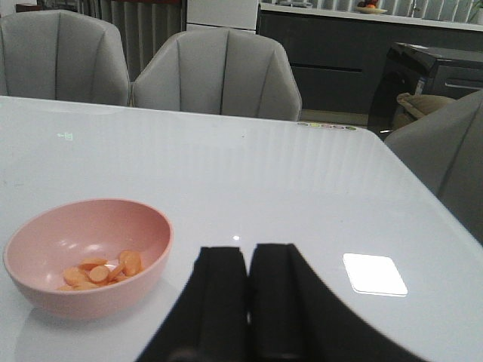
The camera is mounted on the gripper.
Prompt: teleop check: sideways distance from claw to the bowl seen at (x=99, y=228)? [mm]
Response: Measured sideways from the fingers, the position of the bowl seen at (x=99, y=228) is 143 mm left.

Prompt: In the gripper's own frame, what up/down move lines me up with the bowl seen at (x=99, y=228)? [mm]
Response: In the gripper's frame, the vertical correction needed to align with the bowl seen at (x=99, y=228) is 111 mm down.

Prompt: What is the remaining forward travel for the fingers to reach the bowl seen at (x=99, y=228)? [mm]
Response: The approach depth from the fingertips to the bowl seen at (x=99, y=228) is about 229 mm.

